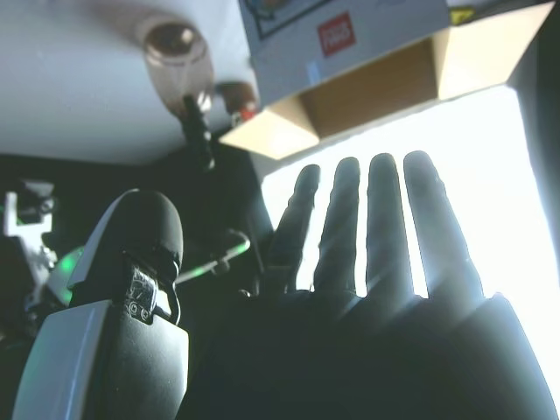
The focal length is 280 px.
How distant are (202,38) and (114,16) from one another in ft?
0.285

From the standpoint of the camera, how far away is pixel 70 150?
1.685 feet

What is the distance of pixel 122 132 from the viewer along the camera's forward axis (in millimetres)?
490

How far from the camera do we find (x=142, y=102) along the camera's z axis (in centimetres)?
41.6

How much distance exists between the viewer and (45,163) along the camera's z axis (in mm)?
538

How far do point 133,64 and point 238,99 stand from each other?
0.496 ft

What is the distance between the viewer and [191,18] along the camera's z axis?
0.289 metres

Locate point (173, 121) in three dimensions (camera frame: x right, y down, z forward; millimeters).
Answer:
(-209, -165, 482)

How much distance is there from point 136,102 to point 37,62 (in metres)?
0.122

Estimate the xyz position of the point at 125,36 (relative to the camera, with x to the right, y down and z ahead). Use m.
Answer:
(-0.180, -0.191, 0.294)

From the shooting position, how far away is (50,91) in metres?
0.352

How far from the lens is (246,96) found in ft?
1.454

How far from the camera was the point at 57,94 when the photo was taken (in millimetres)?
360

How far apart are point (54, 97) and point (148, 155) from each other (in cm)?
23.7

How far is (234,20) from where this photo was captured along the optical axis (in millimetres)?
302

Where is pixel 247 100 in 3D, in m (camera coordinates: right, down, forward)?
(-0.078, -0.186, 0.448)

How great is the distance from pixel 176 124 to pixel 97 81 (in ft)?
0.490

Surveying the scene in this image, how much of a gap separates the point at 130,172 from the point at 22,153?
20.9 centimetres
